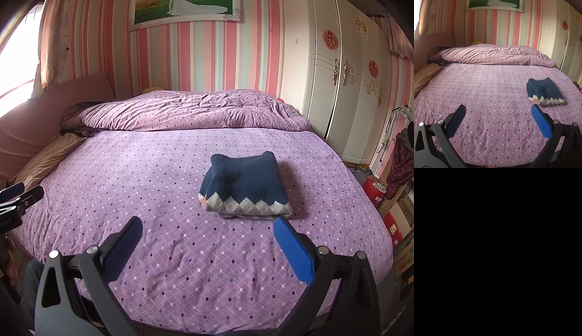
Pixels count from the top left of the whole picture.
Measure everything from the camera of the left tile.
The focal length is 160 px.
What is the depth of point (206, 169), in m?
0.668
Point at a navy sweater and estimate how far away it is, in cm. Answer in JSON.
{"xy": [244, 187], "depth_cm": 45.6}
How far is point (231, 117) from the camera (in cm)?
99.6
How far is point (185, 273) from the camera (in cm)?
31.9
